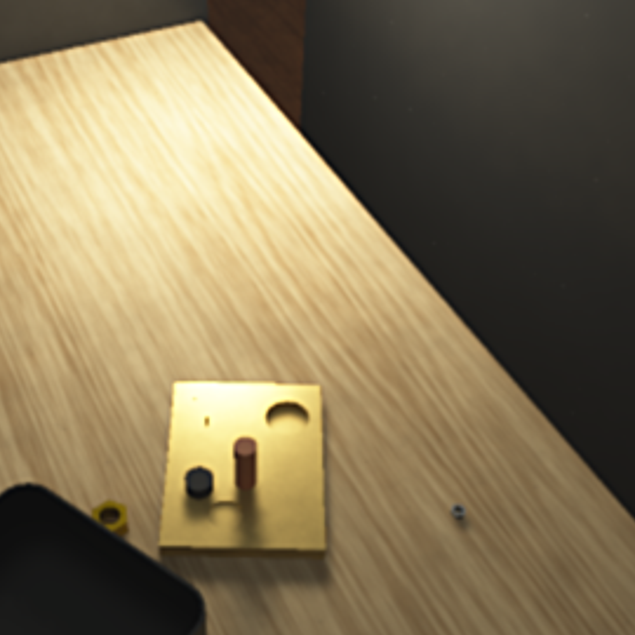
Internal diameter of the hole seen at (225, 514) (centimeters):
3.3 cm
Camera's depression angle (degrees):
43°
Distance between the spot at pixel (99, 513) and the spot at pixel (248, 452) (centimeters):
15.1 cm
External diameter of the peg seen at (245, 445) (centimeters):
2.2 cm
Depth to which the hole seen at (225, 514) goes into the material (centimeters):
0.4 cm
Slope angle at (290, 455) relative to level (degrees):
0°
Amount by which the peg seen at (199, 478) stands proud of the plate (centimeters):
1.4 cm
